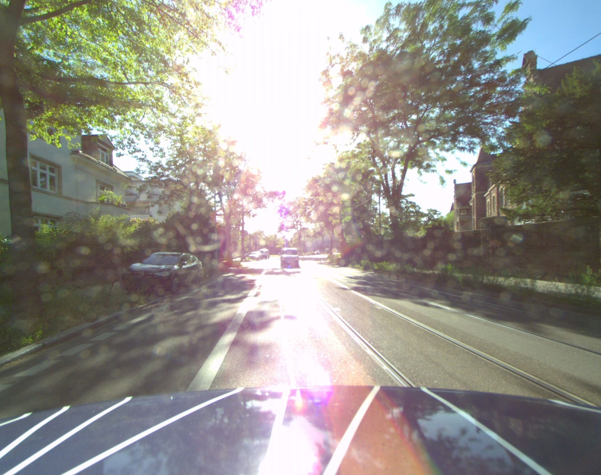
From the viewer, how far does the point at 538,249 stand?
1096 cm

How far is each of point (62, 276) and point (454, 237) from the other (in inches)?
751

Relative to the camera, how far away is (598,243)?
9.03 m

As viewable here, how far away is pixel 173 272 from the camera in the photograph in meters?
9.86

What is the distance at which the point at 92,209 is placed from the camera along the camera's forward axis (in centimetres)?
1800

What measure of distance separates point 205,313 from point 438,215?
81630mm

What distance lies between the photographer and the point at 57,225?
10.3 meters

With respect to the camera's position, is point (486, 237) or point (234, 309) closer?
point (234, 309)

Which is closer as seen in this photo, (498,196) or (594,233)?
(594,233)

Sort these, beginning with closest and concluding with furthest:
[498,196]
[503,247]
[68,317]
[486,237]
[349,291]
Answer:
[68,317]
[349,291]
[503,247]
[486,237]
[498,196]

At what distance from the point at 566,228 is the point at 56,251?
61.3 ft

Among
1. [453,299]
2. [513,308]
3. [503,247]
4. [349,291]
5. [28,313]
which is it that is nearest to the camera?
[28,313]

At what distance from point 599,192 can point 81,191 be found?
29751mm

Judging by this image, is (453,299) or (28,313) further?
(453,299)

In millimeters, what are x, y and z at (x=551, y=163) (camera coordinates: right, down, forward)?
(13468, -3906, 15298)

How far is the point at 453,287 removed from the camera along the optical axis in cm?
1061

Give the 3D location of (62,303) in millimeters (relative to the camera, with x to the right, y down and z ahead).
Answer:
(-5631, 1557, 5876)

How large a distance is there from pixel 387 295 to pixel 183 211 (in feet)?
89.2

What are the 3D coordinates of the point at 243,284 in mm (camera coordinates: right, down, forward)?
(-2998, 2440, 13424)

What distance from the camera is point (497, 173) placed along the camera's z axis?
16.4m

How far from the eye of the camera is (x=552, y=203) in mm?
17810

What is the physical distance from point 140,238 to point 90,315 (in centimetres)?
1664

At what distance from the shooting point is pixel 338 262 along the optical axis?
3027 cm
